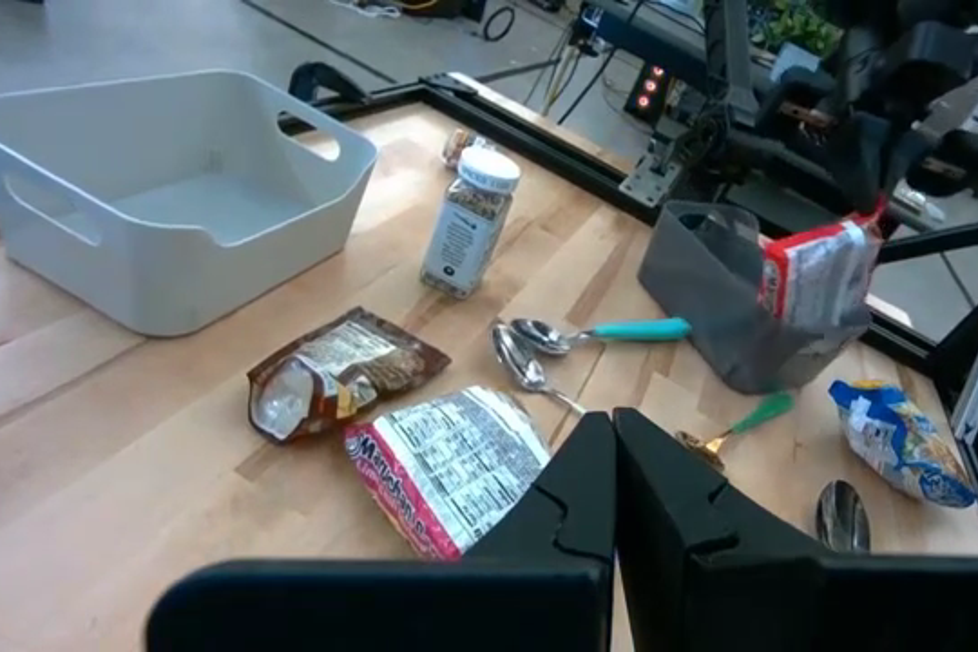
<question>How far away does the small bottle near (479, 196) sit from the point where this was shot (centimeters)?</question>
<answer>~41.1 centimeters</answer>
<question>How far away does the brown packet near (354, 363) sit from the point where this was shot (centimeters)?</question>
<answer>~35.0 centimeters</answer>
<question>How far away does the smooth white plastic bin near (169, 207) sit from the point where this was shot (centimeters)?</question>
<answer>~41.0 centimeters</answer>
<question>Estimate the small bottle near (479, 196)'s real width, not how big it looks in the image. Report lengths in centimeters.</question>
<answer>~4.4 centimeters</answer>
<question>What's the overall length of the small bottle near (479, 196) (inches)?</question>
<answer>~4.4 inches</answer>
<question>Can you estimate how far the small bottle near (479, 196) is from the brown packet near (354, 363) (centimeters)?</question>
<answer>~14.5 centimeters</answer>
